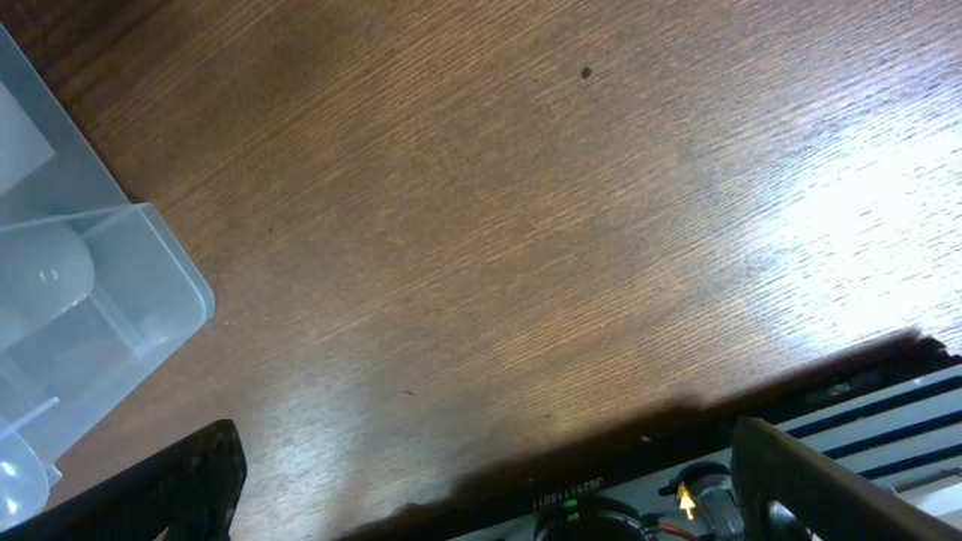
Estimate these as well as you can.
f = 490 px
Which direction, left or right, aligns the end effector with the container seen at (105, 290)?
Answer:
left
Would moving the gripper 9.1 cm in its pointing direction leave it still before the container? Return a boolean.
Answer:
true
